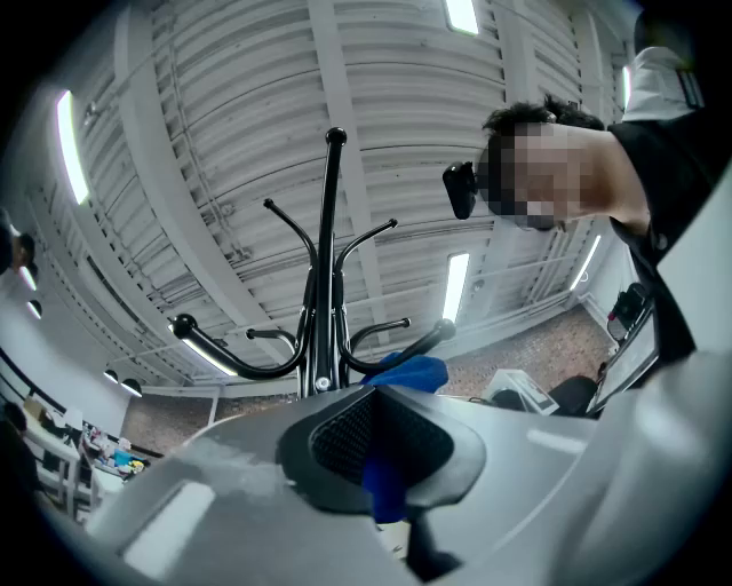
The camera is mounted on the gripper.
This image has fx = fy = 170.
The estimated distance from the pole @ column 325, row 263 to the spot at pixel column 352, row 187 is 1.35m.
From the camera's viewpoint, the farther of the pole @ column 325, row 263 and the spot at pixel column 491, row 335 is the spot at pixel column 491, row 335.
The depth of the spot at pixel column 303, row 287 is 2.05m.
